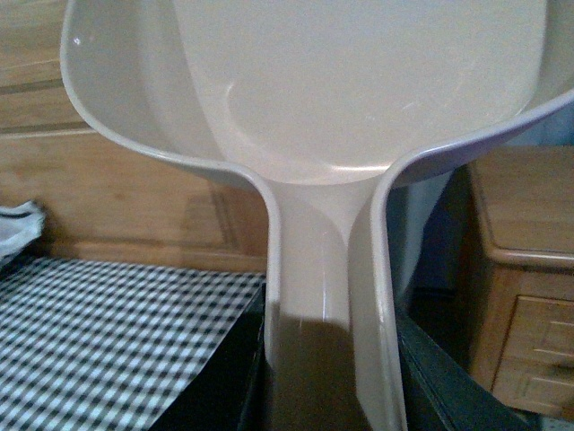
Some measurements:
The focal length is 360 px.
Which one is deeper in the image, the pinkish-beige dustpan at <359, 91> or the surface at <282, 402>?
The pinkish-beige dustpan at <359, 91>, it's more distant.
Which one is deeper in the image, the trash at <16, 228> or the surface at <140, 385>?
The trash at <16, 228>, it's more distant.
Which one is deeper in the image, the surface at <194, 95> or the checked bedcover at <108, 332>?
The checked bedcover at <108, 332>, it's more distant.
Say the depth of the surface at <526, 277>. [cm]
Its depth is about 47.4cm.
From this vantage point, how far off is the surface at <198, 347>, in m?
Roughly 0.489m.
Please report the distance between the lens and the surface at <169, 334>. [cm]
The camera is 51.6cm from the surface at <169, 334>.
